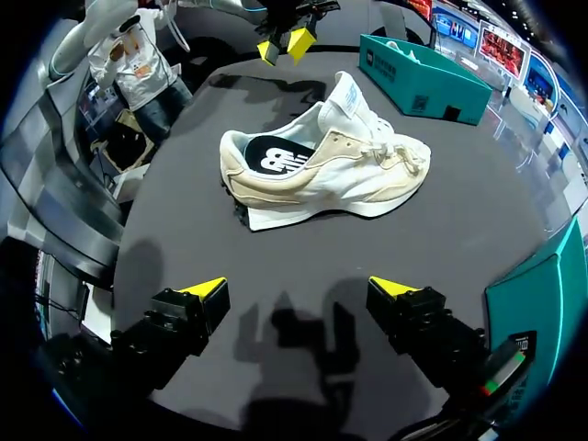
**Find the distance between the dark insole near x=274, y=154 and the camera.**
Somewhere near 21.5 centimeters.

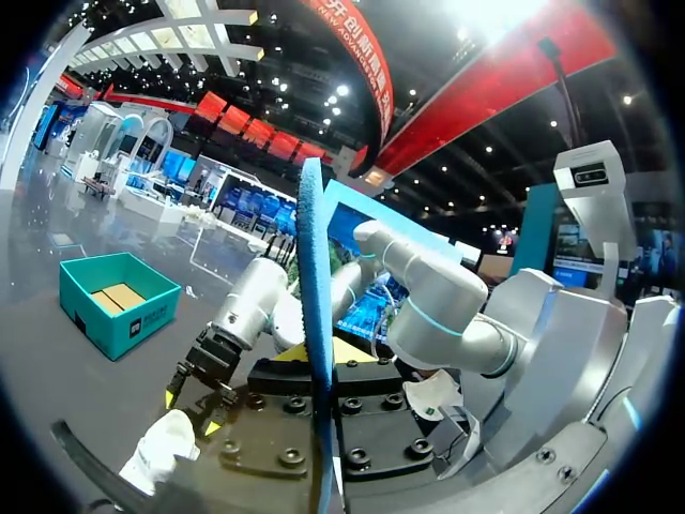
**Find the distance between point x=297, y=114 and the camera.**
Somewhere near 643.4 centimeters.

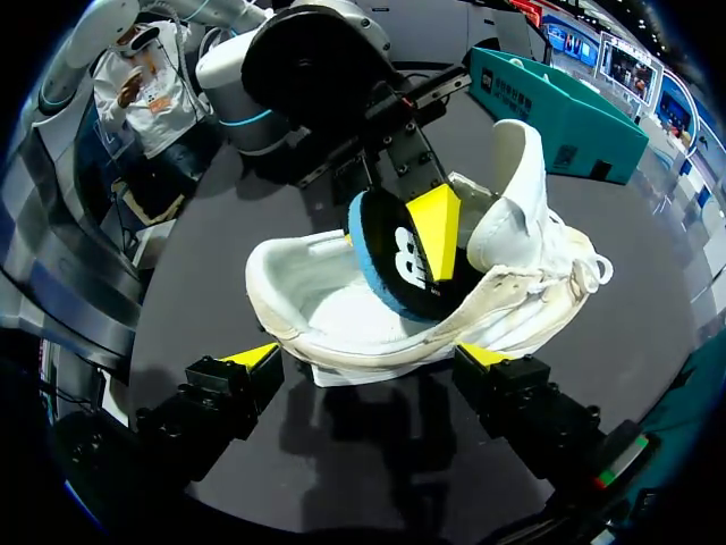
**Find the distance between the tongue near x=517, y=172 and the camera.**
Somewhere near 7.0 centimeters.

